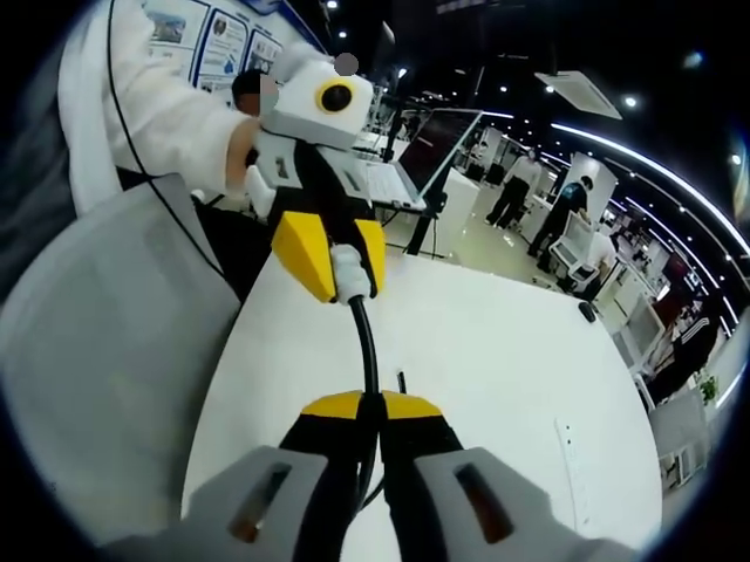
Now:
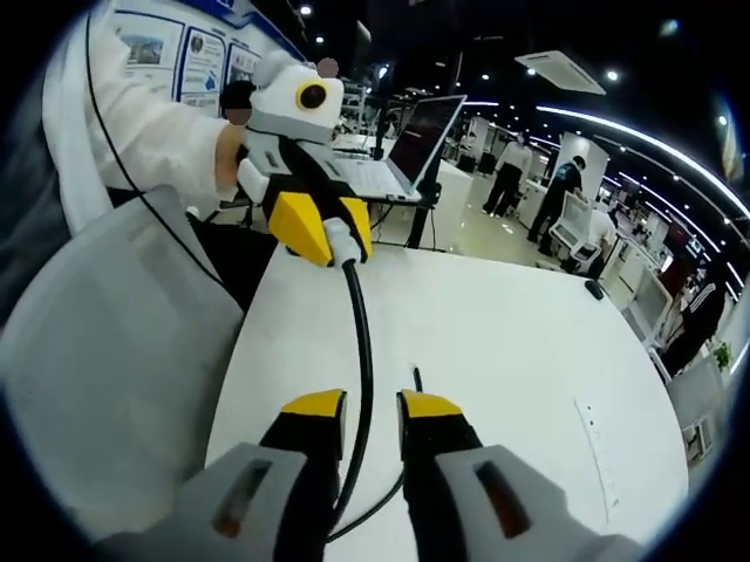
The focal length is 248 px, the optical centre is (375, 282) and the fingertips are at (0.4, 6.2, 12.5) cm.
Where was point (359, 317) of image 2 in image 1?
[365, 340]
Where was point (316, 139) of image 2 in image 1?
[337, 145]
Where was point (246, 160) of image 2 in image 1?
[254, 168]
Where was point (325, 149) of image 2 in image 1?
[345, 156]
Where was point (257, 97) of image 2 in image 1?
[274, 94]
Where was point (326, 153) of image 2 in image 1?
[346, 162]
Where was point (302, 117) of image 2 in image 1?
[322, 120]
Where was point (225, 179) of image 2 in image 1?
[235, 179]
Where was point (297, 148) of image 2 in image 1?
[315, 154]
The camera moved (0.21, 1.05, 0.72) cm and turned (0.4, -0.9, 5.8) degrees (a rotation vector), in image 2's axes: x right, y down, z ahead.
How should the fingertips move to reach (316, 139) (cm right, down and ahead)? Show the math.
Match in image 1: (337, 145)
Lens distortion: too large to triangulate
Depth ≈ 19.1 cm
Right of the camera ≈ -5.2 cm
Down from the camera ≈ -12.8 cm
Offset = (right, down, depth) - fingertips = (-5.2, -12.8, 19.1) - (0.4, 6.2, 12.5) = (-5.6, -19.0, 6.6) cm
Between the fingers? no
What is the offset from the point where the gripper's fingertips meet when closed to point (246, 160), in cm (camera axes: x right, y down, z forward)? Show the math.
Match in image 1: (254, 168)
Lens distortion: too large to triangulate
Depth ≈ 13.8 cm
Right of the camera ≈ -8.8 cm
Down from the camera ≈ -8.3 cm
Offset = (right, down, depth) - fingertips = (-8.8, -8.3, 13.8) - (0.4, 6.2, 12.5) = (-9.2, -14.5, 1.3) cm
Between the fingers? no
